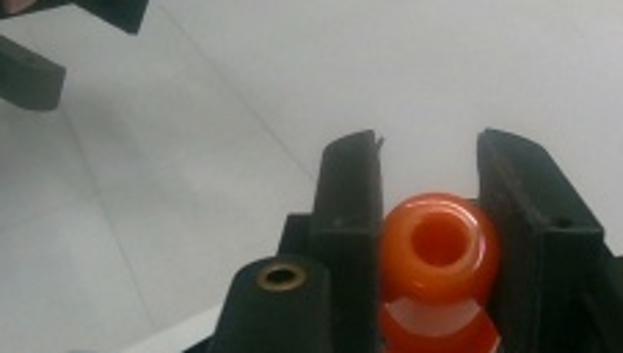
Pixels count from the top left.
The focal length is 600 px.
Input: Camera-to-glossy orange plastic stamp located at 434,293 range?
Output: I'd estimate 8.7 cm.
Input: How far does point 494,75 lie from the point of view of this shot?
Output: It's about 35.0 cm away.
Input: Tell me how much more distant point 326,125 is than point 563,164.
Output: Point 326,125 is farther by 4.8 cm.
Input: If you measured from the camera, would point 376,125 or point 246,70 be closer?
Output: Point 376,125 sits closer.
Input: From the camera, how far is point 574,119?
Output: 30.8 cm from the camera.
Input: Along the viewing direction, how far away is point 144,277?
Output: Close to 26.1 cm.
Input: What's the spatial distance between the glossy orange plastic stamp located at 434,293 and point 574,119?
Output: Looks like 25.8 cm.
